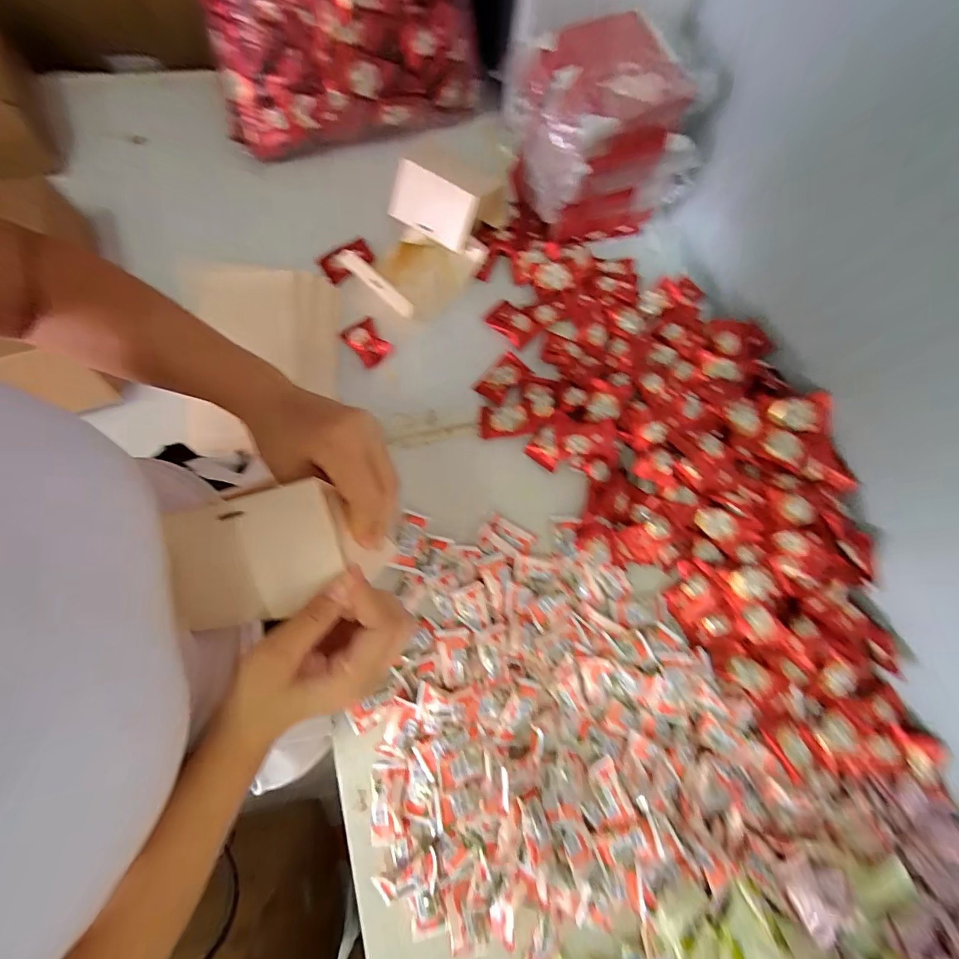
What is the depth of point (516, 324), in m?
0.648
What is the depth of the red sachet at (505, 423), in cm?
60.3
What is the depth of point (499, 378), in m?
0.624
